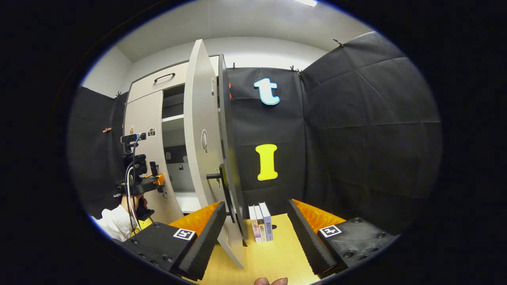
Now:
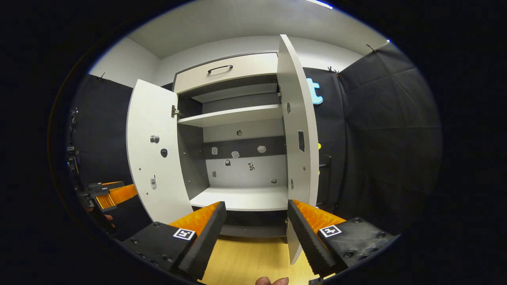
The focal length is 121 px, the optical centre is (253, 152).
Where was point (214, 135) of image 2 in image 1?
[169, 140]
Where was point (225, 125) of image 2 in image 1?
[178, 130]
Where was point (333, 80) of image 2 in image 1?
[294, 80]
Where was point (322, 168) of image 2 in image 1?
[280, 169]
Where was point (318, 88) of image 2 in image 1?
[275, 89]
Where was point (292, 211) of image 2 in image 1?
on the gripper
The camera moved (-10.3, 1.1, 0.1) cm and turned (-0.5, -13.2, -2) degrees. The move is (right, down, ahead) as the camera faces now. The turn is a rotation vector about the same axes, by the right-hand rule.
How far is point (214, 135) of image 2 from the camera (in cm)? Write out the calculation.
Same point in image 1: (169, 140)
Lens distortion: too large to triangulate
Depth ~ 53.6 cm
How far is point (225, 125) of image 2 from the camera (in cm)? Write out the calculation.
Same point in image 1: (178, 130)
Lens distortion: too large to triangulate
Depth ~ 52.3 cm
